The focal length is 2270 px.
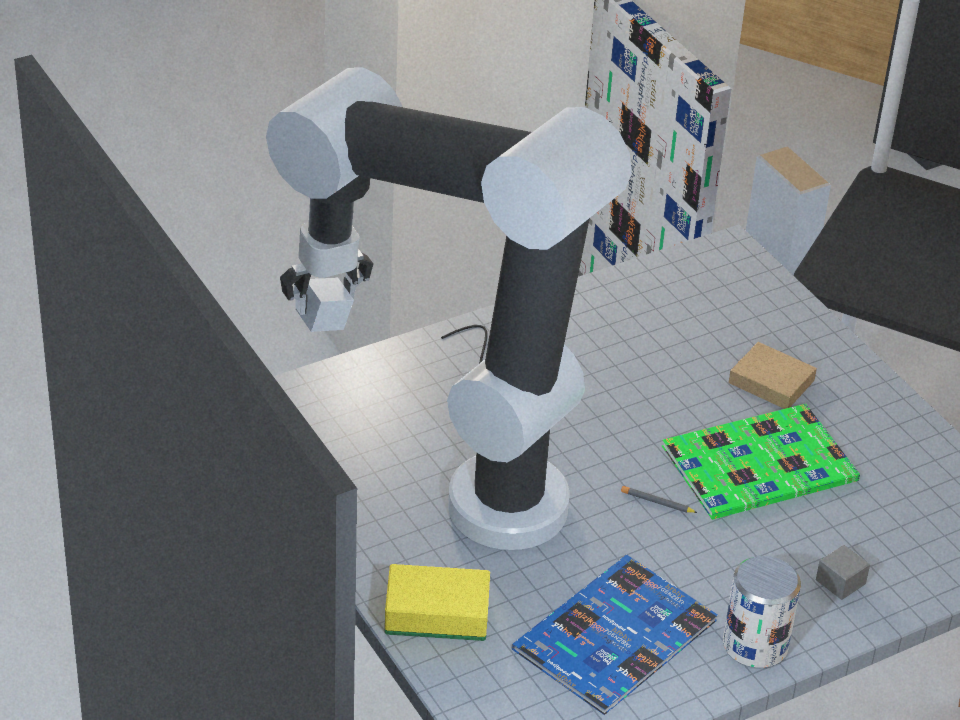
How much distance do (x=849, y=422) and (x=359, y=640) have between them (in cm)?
122.9

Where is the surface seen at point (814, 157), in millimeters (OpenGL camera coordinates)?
(729, 441, -4948)

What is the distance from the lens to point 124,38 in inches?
204.12

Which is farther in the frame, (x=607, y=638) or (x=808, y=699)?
(x=808, y=699)

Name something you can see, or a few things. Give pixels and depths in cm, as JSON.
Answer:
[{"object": "pen", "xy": [657, 499], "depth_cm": 272.0}, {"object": "can", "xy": [761, 611], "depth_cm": 246.7}]

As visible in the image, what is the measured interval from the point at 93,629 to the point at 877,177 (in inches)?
72.91

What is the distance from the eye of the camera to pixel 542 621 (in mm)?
2556

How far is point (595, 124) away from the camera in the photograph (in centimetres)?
235.5

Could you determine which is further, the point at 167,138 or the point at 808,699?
the point at 167,138

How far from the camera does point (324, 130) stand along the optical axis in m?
2.48

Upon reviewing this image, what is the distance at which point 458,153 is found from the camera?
2.40 m

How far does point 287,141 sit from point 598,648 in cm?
66.2

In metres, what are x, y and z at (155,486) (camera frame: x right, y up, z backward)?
(-0.345, -0.135, -2.415)

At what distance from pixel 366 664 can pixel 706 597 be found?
126.4cm

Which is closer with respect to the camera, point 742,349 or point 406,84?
point 742,349

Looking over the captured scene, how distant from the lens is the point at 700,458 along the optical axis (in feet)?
9.10

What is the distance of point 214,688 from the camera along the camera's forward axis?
2447 mm

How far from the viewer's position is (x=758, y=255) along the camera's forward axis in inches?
122.39
